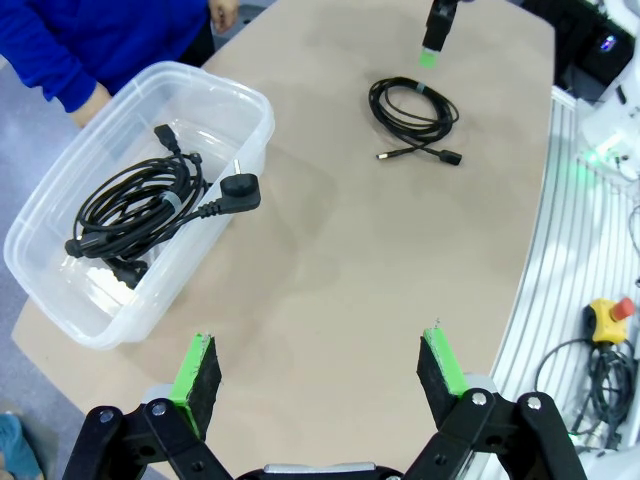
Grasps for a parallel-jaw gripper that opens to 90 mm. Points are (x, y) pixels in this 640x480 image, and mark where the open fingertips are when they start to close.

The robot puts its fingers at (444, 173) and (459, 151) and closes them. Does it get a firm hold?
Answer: Yes

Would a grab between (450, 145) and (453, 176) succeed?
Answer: Yes

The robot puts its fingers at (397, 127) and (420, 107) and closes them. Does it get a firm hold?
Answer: No

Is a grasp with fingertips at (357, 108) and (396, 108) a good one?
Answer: Yes

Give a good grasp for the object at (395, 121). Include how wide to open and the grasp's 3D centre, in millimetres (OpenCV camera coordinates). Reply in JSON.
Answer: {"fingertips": [[425, 117], [459, 131]], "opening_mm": 57, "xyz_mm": [193, -189, 520]}

